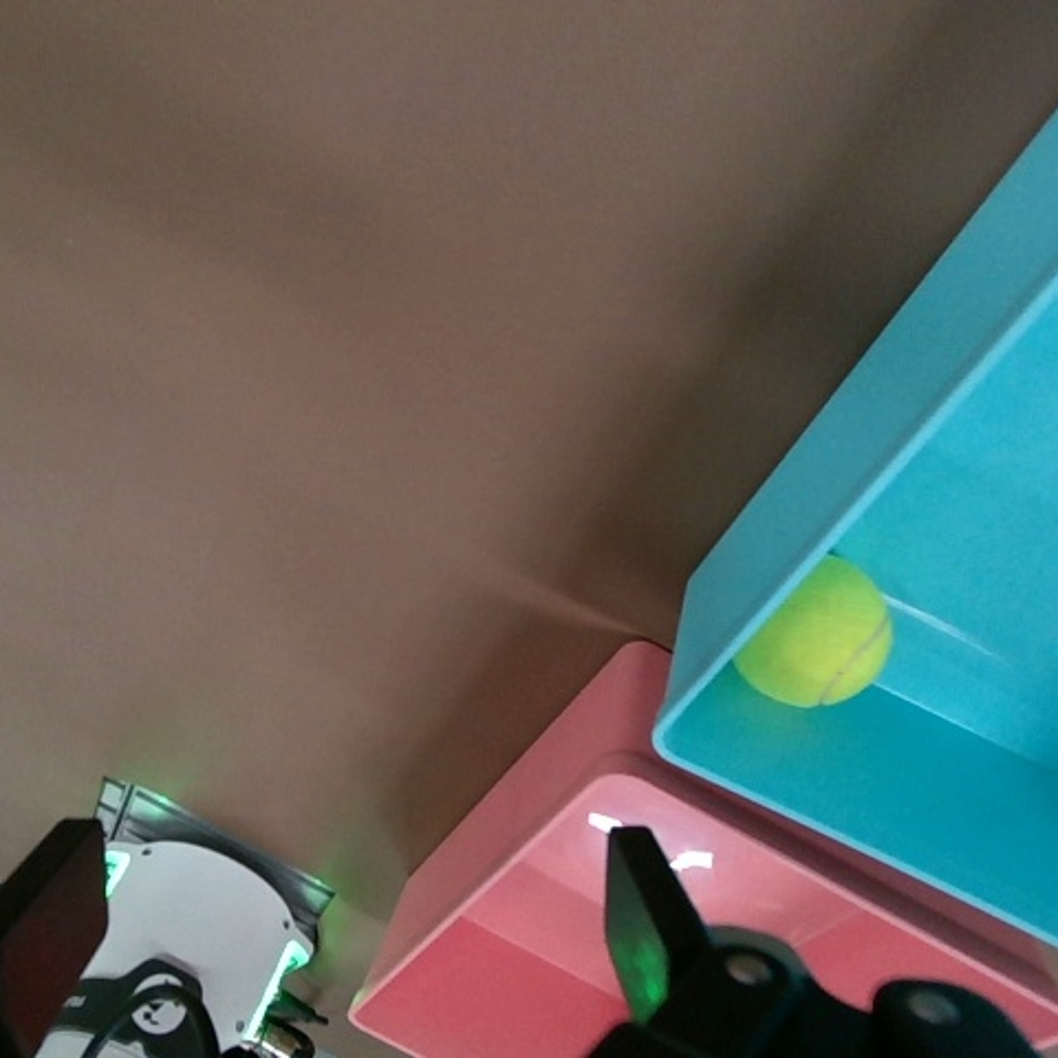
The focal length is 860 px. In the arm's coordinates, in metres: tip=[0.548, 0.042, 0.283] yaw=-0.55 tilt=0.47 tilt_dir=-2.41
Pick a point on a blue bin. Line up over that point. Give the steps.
Blue bin: at (999, 474)
Where the gripper would land: (472, 338)
Gap right in the picture: about 0.236 m
Gap up in the picture: about -0.044 m
Picture right, in the arm's axes = (cos(yaw), sin(yaw)) = (cos(-0.55), sin(-0.55)) = (0.853, -0.523)
Picture up, in the arm's axes = (-sin(yaw), cos(yaw)) = (0.523, 0.853)
Move = gap right * picture right + gap up * picture up = 0.236 * (0.853, -0.523) + (-0.044) * (0.523, 0.853) = (0.178, -0.161) m
Goal = tip + move = (0.548, 0.042) + (0.178, -0.161) = (0.726, -0.119) m
Distance to move = sqrt(0.178^2 + (-0.161)^2) = 0.240 m
Lined up before moving (within 0.02 m)? 0.240 >= 0.02, so no
